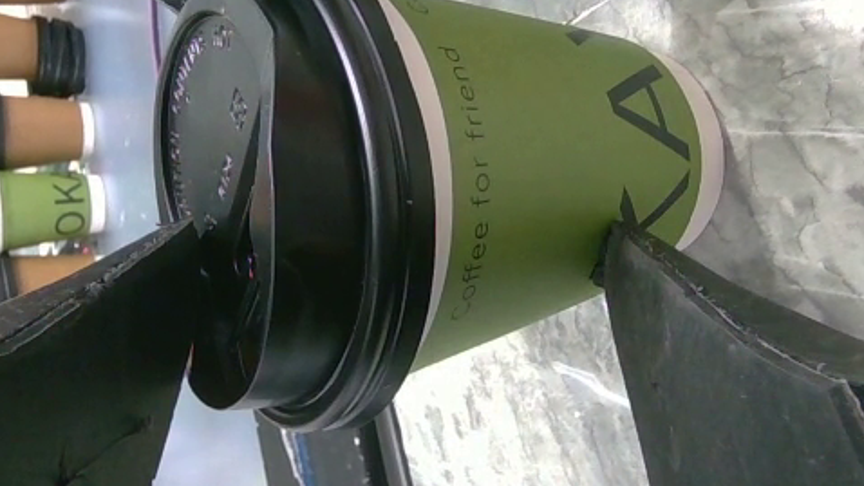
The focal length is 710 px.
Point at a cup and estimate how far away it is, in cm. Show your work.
Location: (24, 130)
Opposite edges: (33, 96), (33, 165)
Size in the image = 165 - 96 = 69 px
Physical size ~ 7.1 cm
Depth = focal length * physical size / size in the image = 710 * 7.1 / 69 = 73.1 cm
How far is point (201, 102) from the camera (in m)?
0.137
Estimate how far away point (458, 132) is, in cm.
11.7
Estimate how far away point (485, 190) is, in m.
0.119
